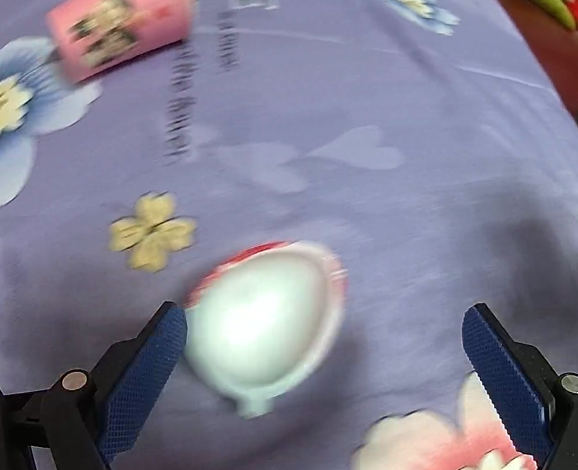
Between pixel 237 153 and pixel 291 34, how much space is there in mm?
130

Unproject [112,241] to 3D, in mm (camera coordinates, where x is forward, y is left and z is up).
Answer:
(160, 85, -4)

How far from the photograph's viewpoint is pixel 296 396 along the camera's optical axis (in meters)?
0.145

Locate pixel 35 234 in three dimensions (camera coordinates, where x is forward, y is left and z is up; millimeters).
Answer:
(152, 131, -2)

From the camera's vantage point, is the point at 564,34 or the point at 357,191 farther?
the point at 564,34

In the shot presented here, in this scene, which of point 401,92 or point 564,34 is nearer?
point 401,92

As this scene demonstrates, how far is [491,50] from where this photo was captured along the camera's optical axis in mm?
315

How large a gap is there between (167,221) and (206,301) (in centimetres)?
5.9

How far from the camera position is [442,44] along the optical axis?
0.291 meters

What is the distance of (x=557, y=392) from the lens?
0.060 metres

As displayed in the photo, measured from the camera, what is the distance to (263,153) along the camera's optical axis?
0.196m

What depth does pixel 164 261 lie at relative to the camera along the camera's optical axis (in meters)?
0.161

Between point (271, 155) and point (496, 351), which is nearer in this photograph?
point (496, 351)

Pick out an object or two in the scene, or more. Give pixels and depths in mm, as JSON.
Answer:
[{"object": "purple flowered cloth", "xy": [333, 93], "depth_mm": 229}, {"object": "pink paper cup", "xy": [124, 14], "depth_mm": 167}]

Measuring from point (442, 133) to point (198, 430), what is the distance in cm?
23.5

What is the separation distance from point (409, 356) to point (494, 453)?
0.251 feet

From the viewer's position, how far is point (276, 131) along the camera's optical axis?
0.673 ft

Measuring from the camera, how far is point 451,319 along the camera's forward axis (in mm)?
171
